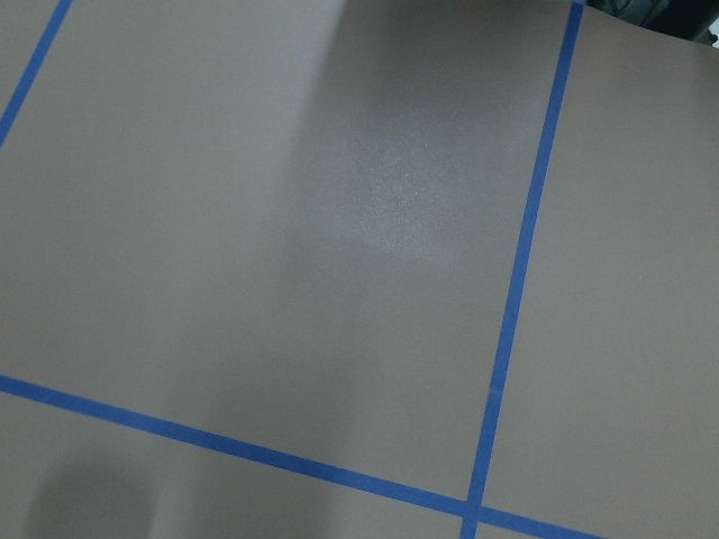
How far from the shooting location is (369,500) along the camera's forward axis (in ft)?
1.126

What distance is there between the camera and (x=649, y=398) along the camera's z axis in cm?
36.7

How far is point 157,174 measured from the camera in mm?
384

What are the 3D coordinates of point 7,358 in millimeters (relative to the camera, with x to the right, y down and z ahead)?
(-239, 62, 350)

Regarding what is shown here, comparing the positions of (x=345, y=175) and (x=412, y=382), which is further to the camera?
(x=345, y=175)

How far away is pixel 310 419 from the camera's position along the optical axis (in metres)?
0.352

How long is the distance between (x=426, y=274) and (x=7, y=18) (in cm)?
38.4

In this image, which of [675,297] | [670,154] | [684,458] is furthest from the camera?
[670,154]

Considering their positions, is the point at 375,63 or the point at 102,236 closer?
the point at 102,236

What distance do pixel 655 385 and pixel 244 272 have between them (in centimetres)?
30.5

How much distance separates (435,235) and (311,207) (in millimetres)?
94

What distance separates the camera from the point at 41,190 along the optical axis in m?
0.376

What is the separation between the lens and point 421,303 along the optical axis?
0.374 m

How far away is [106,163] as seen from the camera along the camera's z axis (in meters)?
0.384

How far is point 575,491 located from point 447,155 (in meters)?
0.256

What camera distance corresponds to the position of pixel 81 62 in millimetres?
400

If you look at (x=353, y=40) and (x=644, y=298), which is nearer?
(x=644, y=298)

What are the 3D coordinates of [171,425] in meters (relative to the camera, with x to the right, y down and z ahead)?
(-0.126, 0.105, 0.347)

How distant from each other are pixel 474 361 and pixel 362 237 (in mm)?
120

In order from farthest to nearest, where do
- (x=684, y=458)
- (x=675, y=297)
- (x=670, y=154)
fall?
(x=670, y=154) → (x=675, y=297) → (x=684, y=458)

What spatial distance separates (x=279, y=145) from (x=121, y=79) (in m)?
0.133

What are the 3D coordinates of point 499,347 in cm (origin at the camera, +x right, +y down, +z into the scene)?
(10.0, 5.7, 37.0)

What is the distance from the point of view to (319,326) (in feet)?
1.202
